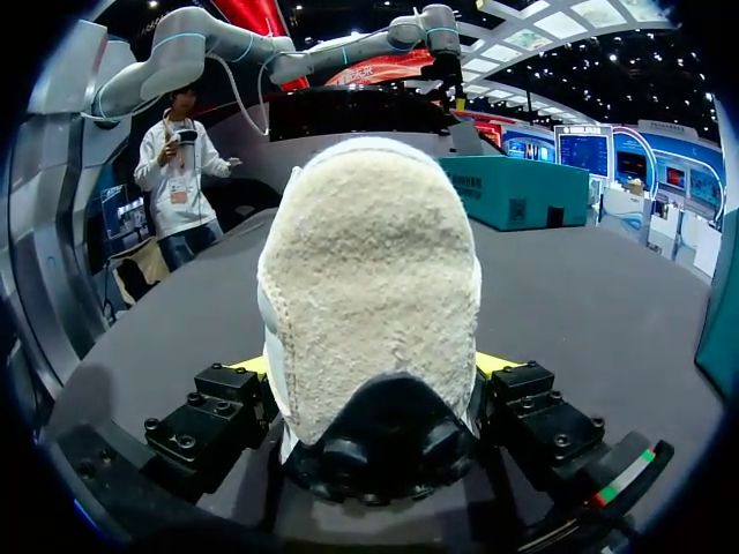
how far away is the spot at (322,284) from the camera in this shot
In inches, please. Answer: 2.0 inches
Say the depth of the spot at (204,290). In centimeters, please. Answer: 26.6 centimeters
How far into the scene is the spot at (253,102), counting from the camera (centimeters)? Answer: 207.8 centimeters
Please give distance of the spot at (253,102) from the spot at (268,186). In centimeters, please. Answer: 108.6 centimeters
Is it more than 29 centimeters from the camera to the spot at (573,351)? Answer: no
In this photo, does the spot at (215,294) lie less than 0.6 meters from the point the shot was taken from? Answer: yes
